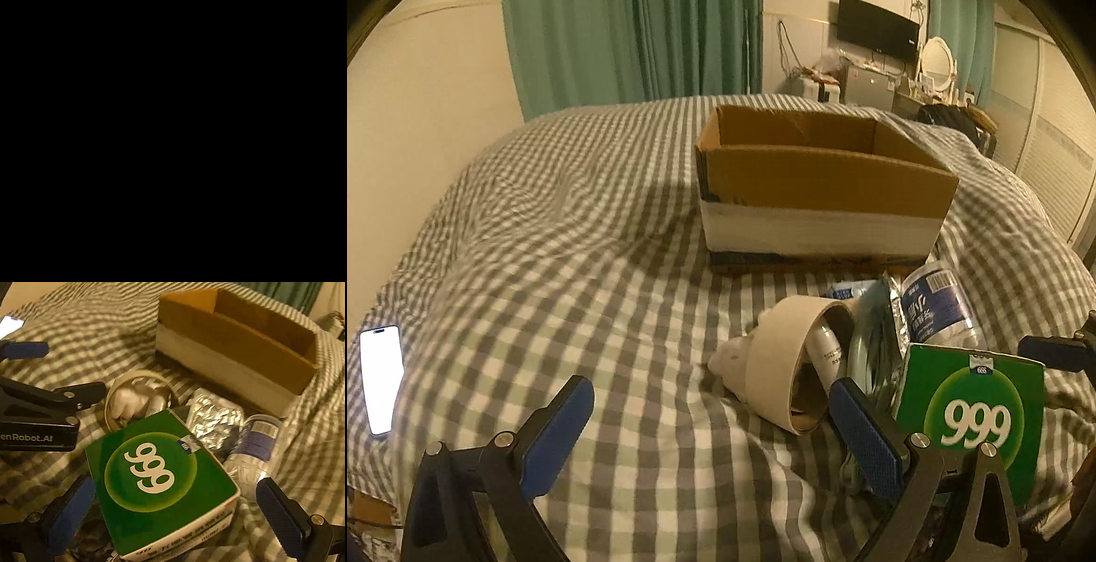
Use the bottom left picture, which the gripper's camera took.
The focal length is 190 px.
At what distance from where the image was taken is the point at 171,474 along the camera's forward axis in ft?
0.365

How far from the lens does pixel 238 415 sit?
225 mm

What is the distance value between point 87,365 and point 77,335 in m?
0.056

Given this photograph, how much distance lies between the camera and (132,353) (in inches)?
11.23

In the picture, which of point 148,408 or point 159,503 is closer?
point 159,503

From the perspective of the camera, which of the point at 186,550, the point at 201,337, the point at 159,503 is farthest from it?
the point at 201,337

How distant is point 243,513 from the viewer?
0.147m

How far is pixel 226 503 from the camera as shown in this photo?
94mm

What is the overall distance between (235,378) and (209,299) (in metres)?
0.198

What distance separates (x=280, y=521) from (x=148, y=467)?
0.269 ft

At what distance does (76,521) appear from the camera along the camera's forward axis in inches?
3.09

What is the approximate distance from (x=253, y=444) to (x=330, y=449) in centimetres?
11.3

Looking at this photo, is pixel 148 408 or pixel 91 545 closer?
pixel 91 545

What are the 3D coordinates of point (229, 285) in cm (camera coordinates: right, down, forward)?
(21.3, -51.7, 57.4)

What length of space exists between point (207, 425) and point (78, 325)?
241mm

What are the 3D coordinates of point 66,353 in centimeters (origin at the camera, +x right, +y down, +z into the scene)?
(-13.7, -8.8, 21.1)

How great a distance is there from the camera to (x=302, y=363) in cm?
15.9

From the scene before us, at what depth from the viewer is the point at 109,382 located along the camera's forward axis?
253mm

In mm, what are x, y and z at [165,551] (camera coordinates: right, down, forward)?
(-5, 81, 102)

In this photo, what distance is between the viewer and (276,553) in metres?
0.092

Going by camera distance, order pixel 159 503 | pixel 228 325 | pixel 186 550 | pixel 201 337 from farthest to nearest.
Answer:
pixel 201 337
pixel 228 325
pixel 186 550
pixel 159 503

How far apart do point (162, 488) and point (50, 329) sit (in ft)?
0.849

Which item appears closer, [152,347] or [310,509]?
[310,509]
